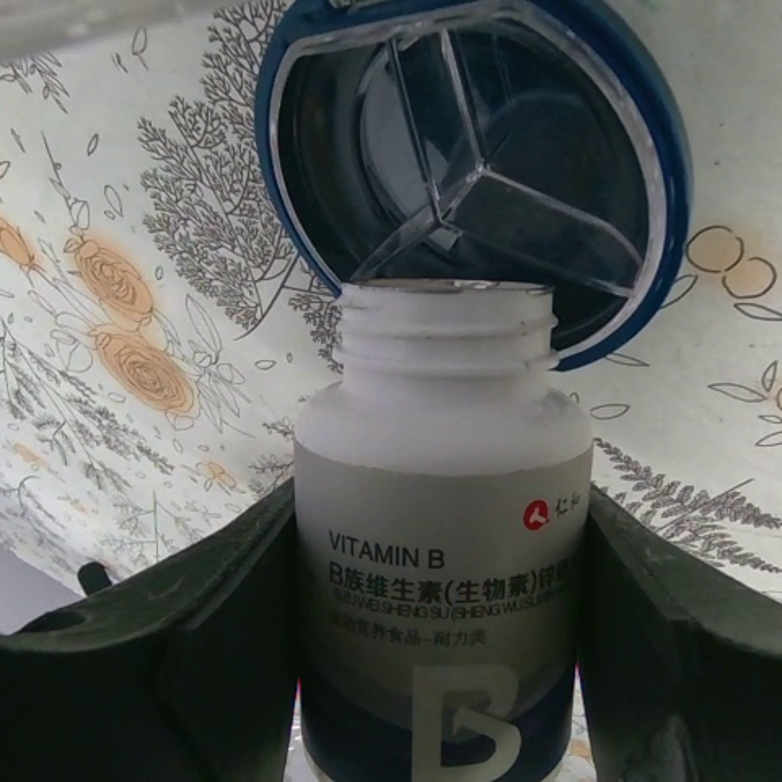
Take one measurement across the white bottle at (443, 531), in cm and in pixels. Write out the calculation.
Real span ~ 4.4 cm
Edge pixels: (298, 531), (582, 531)
Span in the image = 582 - 298 = 284 px
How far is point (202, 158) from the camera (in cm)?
15.3
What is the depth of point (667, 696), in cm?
7.6
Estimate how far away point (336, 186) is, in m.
0.131
